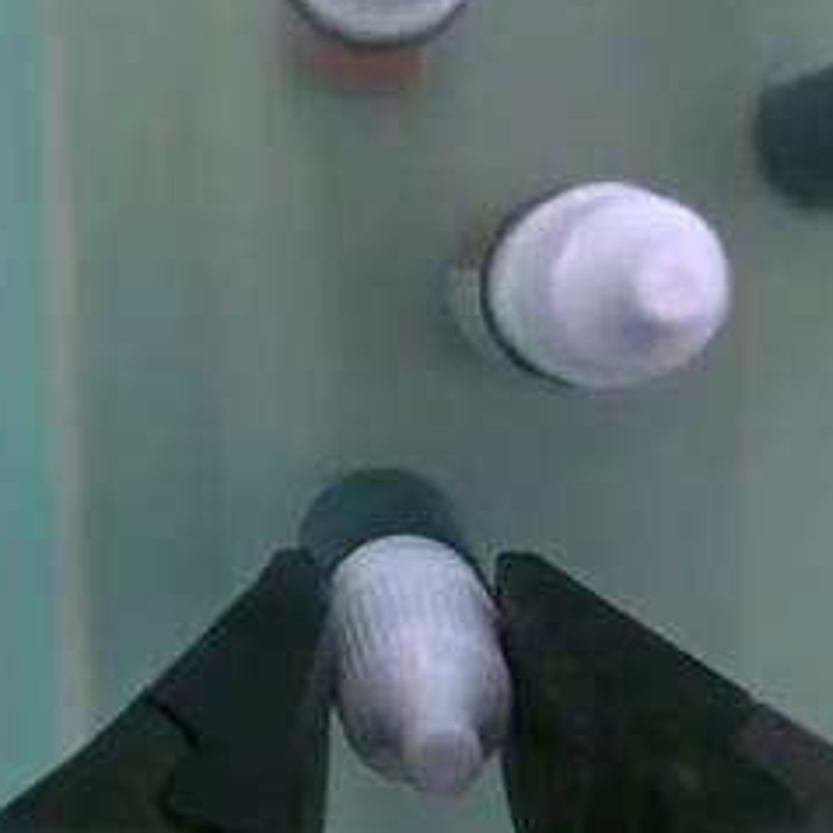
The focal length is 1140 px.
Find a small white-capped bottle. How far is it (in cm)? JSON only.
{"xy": [593, 281], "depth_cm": 8.8}
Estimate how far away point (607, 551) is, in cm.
12.9
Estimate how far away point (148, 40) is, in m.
0.123
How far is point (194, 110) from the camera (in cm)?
12.4
